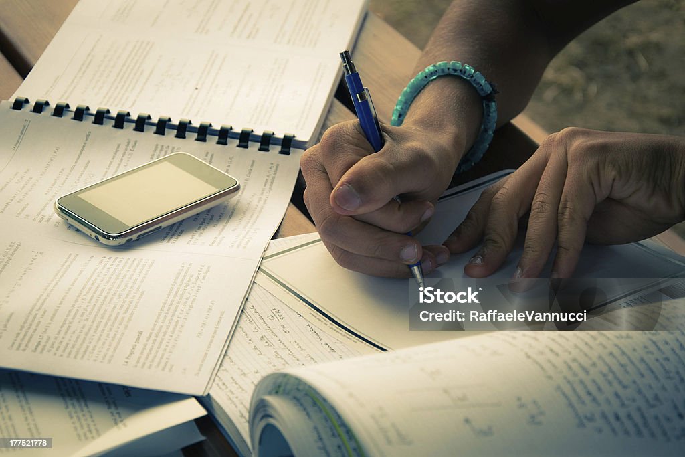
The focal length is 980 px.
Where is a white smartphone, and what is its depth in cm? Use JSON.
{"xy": [145, 199], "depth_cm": 54.8}
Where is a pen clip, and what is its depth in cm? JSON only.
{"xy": [372, 110], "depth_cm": 51.2}
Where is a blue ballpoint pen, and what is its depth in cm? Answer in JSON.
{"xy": [369, 127], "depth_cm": 51.4}
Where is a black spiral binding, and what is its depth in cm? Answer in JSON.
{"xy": [162, 125], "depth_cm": 61.2}
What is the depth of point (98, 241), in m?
0.527
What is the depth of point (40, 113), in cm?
62.0
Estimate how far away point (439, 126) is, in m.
0.577
